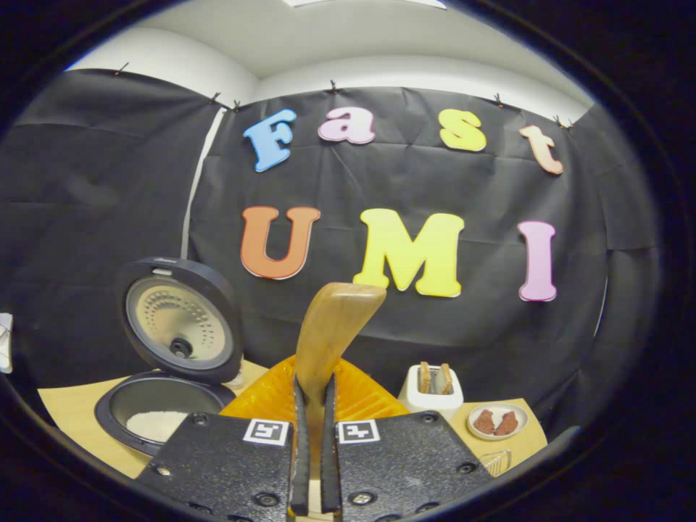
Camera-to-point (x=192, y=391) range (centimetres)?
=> 25.7 centimetres
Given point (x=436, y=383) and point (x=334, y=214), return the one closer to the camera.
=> point (x=436, y=383)
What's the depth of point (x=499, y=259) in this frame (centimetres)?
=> 65.9 centimetres
